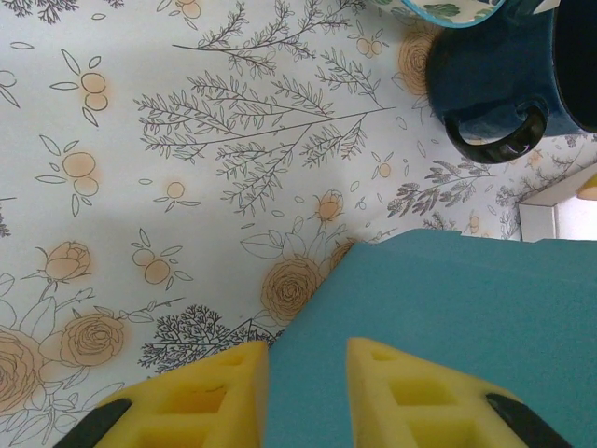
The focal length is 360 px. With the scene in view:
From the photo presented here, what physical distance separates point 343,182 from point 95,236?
0.139m

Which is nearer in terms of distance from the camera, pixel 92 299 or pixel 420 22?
pixel 92 299

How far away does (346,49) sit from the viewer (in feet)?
0.710

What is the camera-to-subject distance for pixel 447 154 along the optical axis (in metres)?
0.264

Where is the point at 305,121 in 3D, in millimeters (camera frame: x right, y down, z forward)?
(2, -59, 210)

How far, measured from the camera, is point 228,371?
0.074m

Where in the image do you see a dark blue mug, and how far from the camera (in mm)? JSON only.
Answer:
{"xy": [494, 84], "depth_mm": 201}

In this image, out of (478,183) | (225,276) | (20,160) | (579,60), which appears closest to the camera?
(20,160)

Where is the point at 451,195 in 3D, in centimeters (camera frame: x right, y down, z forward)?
(11.2, -2.2, 27.1)

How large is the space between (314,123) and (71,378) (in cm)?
18.2

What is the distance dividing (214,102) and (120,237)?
82mm

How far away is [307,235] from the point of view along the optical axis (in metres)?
0.220

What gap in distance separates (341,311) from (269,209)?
2.71 inches

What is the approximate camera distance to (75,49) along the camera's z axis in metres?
0.157

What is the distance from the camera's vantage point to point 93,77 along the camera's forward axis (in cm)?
16.1

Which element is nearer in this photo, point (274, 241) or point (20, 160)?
point (20, 160)

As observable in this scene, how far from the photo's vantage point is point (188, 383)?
72 millimetres

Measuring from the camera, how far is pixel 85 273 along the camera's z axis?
0.555 ft
